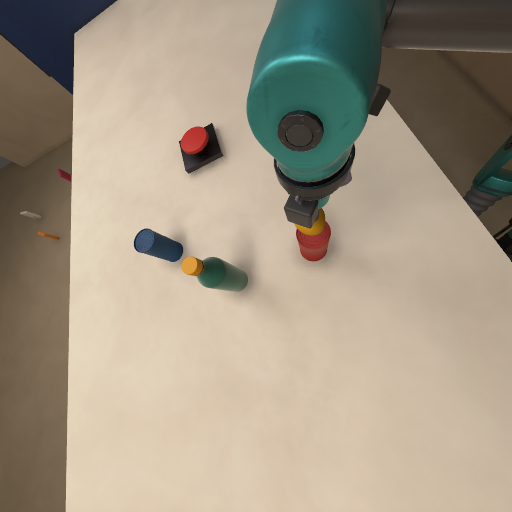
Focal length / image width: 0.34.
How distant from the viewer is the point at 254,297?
511 millimetres

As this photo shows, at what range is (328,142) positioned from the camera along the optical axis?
0.117 metres

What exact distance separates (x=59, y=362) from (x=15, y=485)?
98.6 cm

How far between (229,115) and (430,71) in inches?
72.90

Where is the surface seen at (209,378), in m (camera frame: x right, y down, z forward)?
(-0.119, 0.314, 0.494)

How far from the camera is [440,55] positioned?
58.00 inches

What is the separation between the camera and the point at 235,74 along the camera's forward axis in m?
0.735

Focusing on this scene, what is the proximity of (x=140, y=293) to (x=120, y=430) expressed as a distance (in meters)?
0.370

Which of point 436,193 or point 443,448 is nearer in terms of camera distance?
point 443,448

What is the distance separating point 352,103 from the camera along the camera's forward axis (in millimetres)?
94

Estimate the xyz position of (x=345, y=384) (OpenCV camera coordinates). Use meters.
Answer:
(0.191, 0.274, 0.411)

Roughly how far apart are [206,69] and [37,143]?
3491 mm

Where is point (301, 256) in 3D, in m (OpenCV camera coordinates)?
(0.118, 0.001, 0.501)

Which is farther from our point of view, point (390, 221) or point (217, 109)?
point (217, 109)

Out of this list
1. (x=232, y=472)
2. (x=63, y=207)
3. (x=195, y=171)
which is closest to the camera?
(x=232, y=472)

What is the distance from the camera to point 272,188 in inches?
22.56

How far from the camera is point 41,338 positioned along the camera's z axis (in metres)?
1.967

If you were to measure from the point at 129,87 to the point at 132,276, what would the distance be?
941mm

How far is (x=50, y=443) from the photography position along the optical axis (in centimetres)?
164.5

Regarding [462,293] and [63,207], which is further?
[63,207]

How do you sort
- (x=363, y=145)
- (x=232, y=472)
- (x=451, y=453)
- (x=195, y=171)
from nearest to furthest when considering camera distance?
(x=451, y=453) → (x=232, y=472) → (x=363, y=145) → (x=195, y=171)

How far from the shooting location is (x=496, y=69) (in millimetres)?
1215

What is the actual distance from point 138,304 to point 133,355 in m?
0.147
